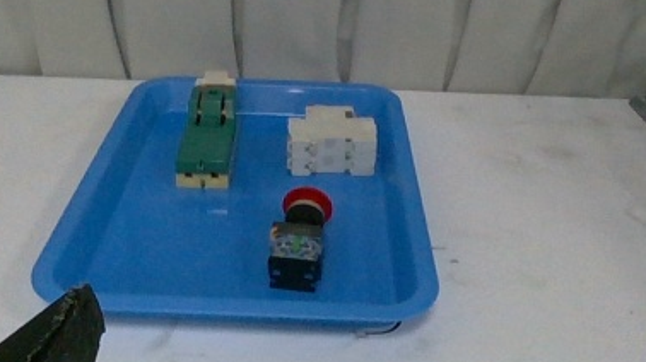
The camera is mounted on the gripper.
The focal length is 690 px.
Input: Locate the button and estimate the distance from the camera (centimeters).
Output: (299,241), 47 cm
